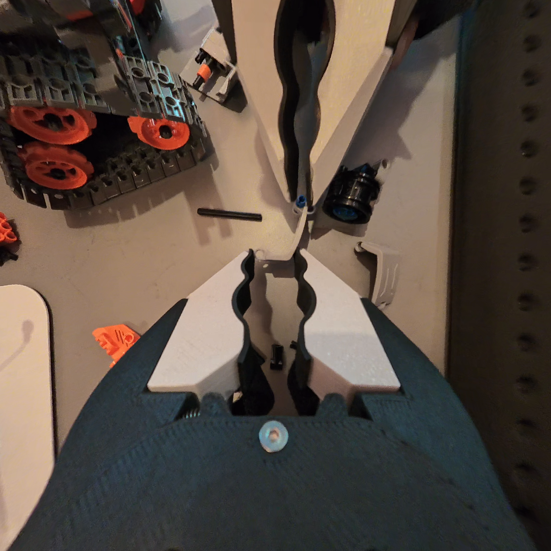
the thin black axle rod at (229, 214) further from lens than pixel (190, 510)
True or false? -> True
